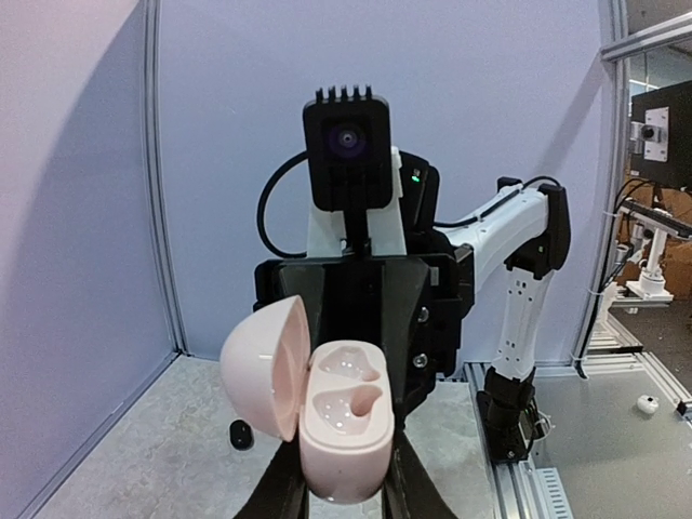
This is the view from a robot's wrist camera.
Tell me the distance from the viewpoint to the spot at pixel <84, 481>. Answer in mm. Digits only.
Answer: 439
Say whether the spot at pixel <508, 457> is located less than 300 millimeters from the camera that shot this. True or false?
Answer: false
The spot at pixel <277, 72> farther than the spot at pixel <413, 213> by? Answer in mm. Digits only.
Answer: 448
Could you work out the distance between the dark case seen at <241, 435> and the spot at pixel <474, 270>? Answer in mm. Digits only.
Answer: 509
I'm wondering how far the spot at pixel <277, 72> is from the spot at pixel <508, 457>. Answer in mm. Digits only.
Answer: 851
I need to know which is nearer the camera, the spot at pixel <474, 270> or the spot at pixel <569, 124>.
Answer: spot at pixel <474, 270>
At what distance from the camera does the dark case seen at <241, 435> appear? Answer in mm. Digits only.
Answer: 586
the depth at the spot at pixel <537, 170>? Answer in mm. Digits only.
Answer: 664
